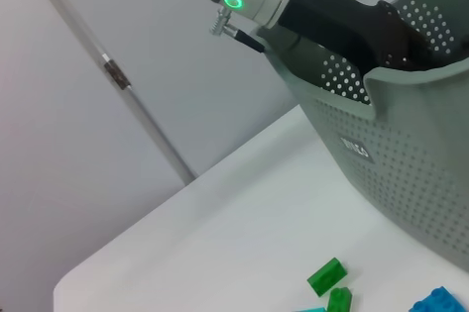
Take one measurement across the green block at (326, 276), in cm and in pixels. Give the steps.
True size ≈ 3.0 cm
Opposite edges: (313, 288), (341, 265)
Size in pixels = √((341 - 313)² + (288 - 265)²) = 36 px
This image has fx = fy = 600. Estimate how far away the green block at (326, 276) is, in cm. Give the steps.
Distance from the camera = focal length · true size / size in pixels = 600 · 3.0 / 36 = 50.0 cm
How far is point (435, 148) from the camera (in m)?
0.345
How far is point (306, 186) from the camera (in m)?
0.673
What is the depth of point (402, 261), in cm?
49.2
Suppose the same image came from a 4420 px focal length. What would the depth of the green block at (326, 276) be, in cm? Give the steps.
Distance from the camera = focal length · true size / size in pixels = 4420 · 3.0 / 36 = 368.3 cm
